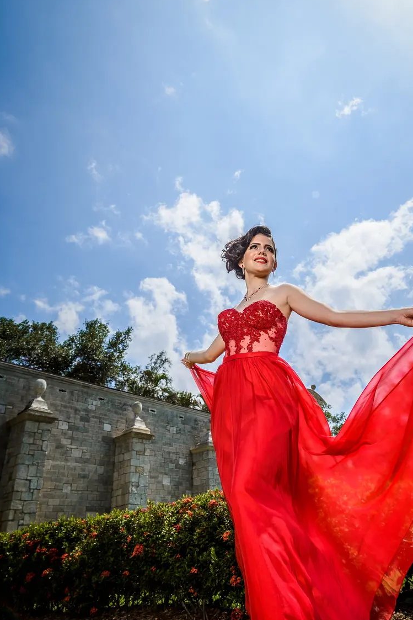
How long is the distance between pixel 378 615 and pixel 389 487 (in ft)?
2.57

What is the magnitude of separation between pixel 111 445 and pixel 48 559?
10069mm

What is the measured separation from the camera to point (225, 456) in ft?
9.65

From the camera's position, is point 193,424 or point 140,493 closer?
point 140,493

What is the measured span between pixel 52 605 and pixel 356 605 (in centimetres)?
624

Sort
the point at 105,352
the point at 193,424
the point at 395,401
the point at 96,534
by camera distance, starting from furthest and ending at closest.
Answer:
the point at 105,352 → the point at 193,424 → the point at 96,534 → the point at 395,401

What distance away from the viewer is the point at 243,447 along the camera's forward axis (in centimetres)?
265

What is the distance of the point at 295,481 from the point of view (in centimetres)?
293

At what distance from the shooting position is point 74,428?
54.6 feet

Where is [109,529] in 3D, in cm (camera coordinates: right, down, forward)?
(-137, 334, 661)

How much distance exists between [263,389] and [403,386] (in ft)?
3.73

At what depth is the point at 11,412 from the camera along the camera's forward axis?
15615 millimetres

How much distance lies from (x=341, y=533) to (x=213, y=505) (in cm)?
297

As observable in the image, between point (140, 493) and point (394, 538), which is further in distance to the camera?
point (140, 493)

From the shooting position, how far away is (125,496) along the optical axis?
15.6m

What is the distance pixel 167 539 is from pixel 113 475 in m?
11.8

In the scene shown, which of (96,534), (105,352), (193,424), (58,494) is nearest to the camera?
(96,534)

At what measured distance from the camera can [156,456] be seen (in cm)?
1794

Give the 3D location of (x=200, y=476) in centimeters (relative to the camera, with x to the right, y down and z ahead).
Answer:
(-10, 705, 1789)

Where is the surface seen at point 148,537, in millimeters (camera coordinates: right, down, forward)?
(-739, 3157, 5963)

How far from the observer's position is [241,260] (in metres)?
3.96

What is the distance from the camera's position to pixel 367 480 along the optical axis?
282 centimetres

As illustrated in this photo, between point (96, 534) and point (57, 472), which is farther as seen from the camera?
point (57, 472)
